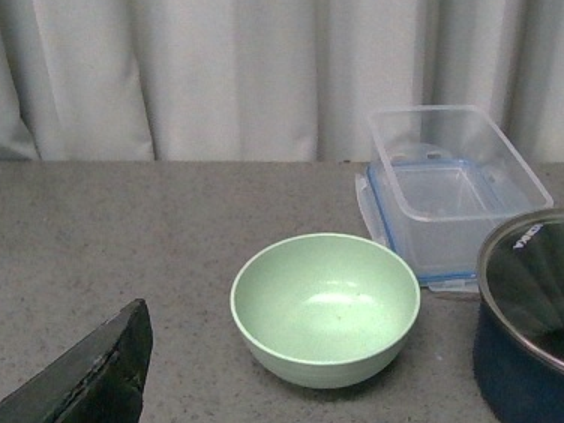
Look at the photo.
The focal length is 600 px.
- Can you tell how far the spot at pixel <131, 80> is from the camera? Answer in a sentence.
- From where the picture was taken, the spot at pixel <131, 80> is about 66.9 centimetres away.
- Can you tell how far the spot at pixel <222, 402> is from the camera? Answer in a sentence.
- From where the picture was taken, the spot at pixel <222, 402> is about 43.4 centimetres away.
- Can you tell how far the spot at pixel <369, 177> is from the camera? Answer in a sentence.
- From where the picture was taken, the spot at pixel <369, 177> is about 63.9 centimetres away.
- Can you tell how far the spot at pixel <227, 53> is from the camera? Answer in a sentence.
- From where the picture was taken, the spot at pixel <227, 53> is about 63.9 centimetres away.
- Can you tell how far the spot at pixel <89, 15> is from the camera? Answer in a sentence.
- From where the picture was taken, the spot at pixel <89, 15> is about 61.5 centimetres away.
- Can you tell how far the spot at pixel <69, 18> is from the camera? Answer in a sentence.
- From where the picture was taken, the spot at pixel <69, 18> is about 61.7 centimetres away.
